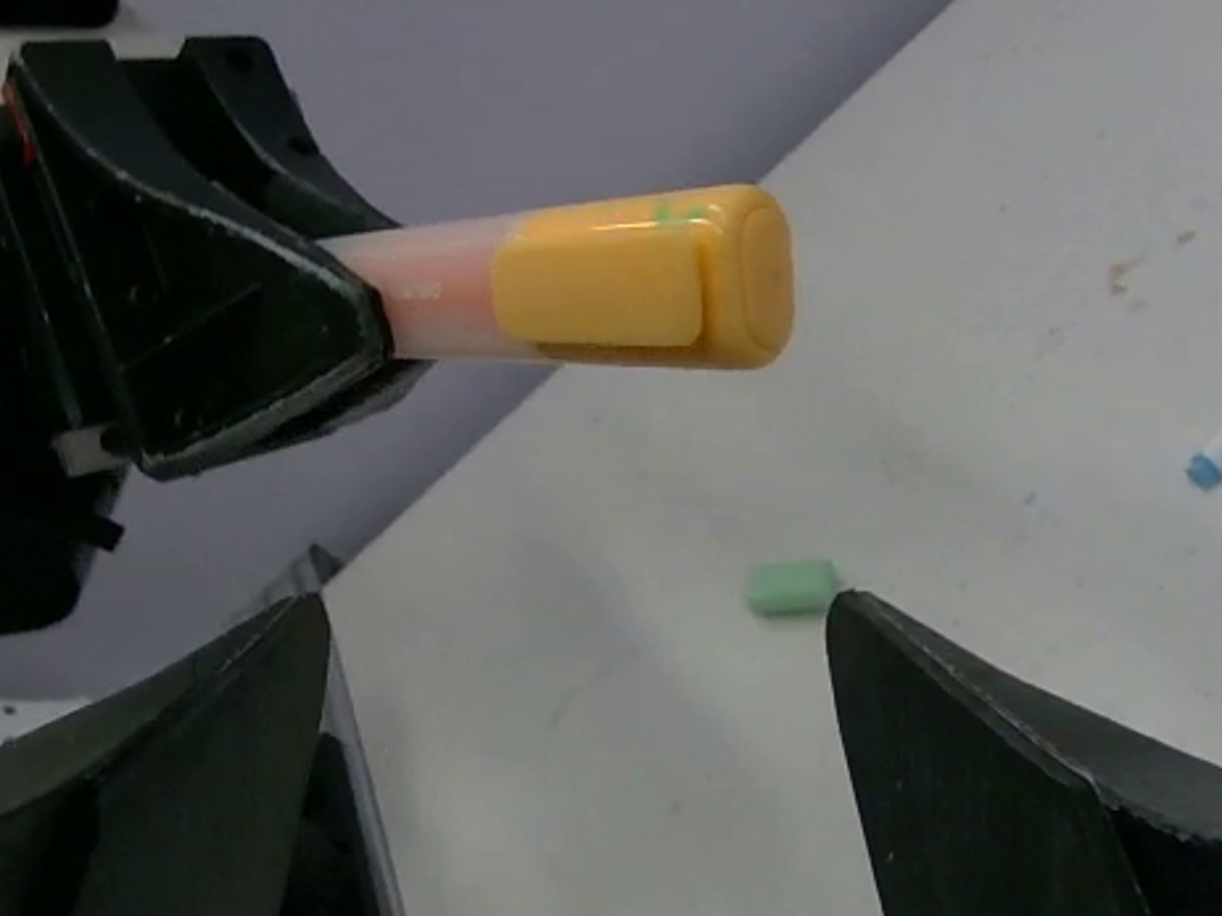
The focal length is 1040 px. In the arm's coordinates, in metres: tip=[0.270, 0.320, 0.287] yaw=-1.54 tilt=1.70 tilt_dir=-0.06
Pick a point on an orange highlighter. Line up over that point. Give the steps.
Orange highlighter: pixel (666, 278)
Spot straight below the gripper: below the picture
Error right in the picture ≈ 0.034 m
Error up in the picture ≈ 0.011 m
Picture right, in the arm's axes = (cos(yaw), sin(yaw)) = (cos(-1.54), sin(-1.54)) = (0.031, -1.000)
Picture up, in the arm's axes = (-sin(yaw), cos(yaw)) = (1.000, 0.031)
Move = error right · picture right + error up · picture up = 0.034 · (0.031, -1.000) + 0.011 · (1.000, 0.031) = (0.012, -0.034) m
Goal = tip + move = (0.270, 0.320) + (0.012, -0.034) = (0.282, 0.286) m
Length of the move = √(0.012² + (-0.034)²) = 0.036 m
Lined up already (within 0.02 m)? 0.036 ≥ 0.02, so no
